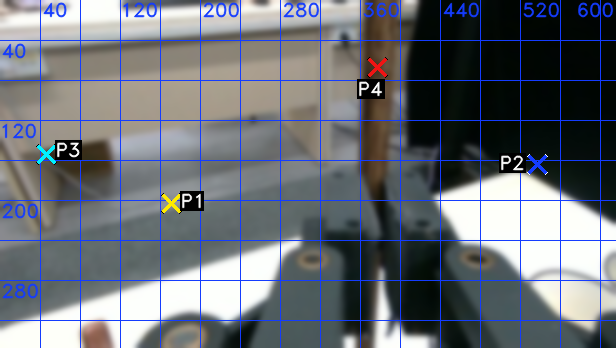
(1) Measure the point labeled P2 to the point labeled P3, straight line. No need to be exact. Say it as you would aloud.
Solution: One hundred ninety-five centimetres.
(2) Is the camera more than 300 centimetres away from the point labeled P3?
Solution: No.
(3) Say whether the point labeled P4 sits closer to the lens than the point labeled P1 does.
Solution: Yes.
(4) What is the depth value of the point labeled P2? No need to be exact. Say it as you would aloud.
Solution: One hundred thirty-nine centimetres.
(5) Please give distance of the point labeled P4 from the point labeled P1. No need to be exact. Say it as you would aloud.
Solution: One hundred seventy-four centimetres.
